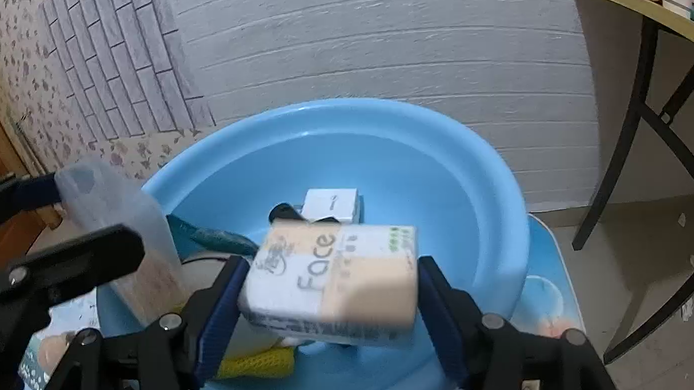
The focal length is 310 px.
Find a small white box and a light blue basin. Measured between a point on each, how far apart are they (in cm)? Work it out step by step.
Small white box: at (331, 205), depth ≈ 25.7 cm
Light blue basin: at (334, 112), depth ≈ 26.2 cm
Gap across the image ≈ 7.9 cm
Depth gap = 26.2 − 25.7 = 0.5 cm
Total distance = √(gap across the image² + depth gap²) = √(7.9² + 0.5²) = 7.9 cm
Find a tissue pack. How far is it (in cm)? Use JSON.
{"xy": [334, 283], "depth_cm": 10.2}
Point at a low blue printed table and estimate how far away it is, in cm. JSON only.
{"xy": [554, 268], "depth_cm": 18.8}
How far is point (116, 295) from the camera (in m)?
0.134
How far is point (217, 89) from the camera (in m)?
0.716
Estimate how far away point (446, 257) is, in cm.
19.0
